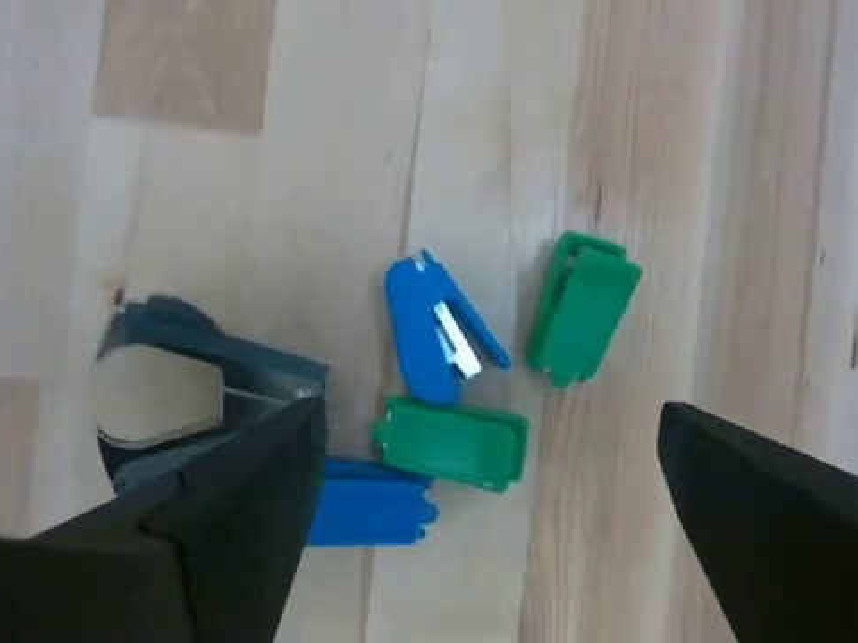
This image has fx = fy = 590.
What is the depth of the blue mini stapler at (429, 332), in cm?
15.4
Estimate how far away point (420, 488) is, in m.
0.151
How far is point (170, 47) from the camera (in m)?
0.161
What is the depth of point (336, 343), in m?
0.164
